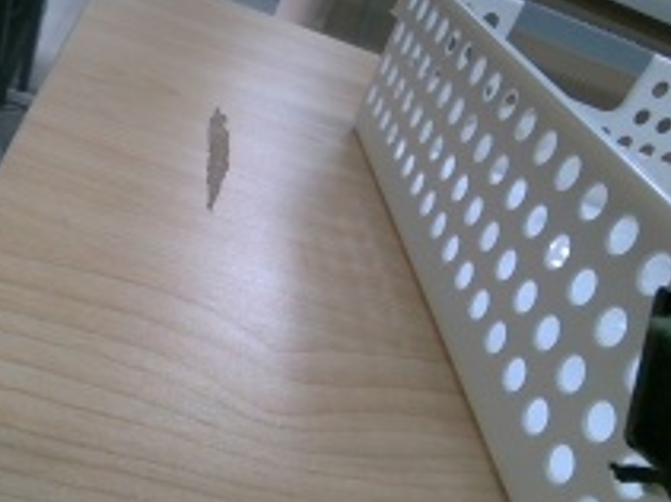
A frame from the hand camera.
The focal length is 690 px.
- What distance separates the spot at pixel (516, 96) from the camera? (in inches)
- It's about 8.7 in away.
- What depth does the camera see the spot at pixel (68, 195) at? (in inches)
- I'd estimate 8.2 in.
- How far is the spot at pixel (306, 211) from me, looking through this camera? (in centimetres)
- Roughly 27.1 cm from the viewpoint.
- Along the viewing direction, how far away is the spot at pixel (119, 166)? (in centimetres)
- The camera is 23.7 cm from the spot at pixel (119, 166).
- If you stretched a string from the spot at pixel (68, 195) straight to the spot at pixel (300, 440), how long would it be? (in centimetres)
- 10.7 cm or so.
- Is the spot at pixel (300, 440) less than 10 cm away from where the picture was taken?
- nope
